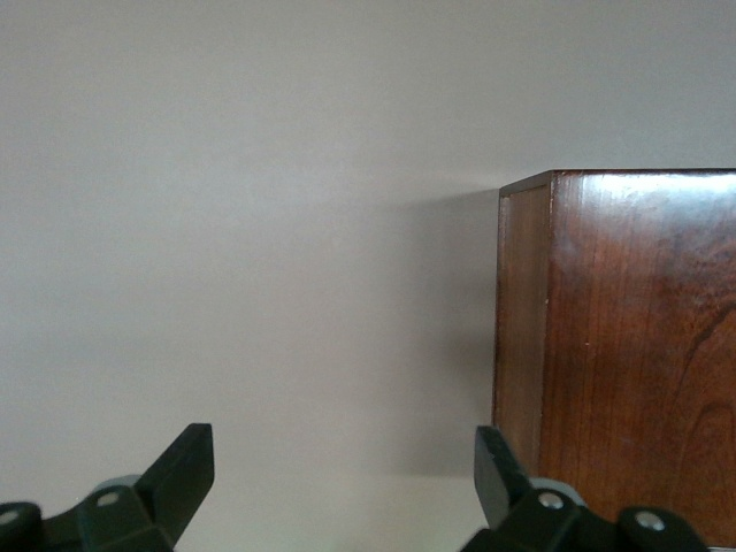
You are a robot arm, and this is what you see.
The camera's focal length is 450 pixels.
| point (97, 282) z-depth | 63.2 cm |
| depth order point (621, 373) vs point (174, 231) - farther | Point (174, 231) |
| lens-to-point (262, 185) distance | 60.0 cm |
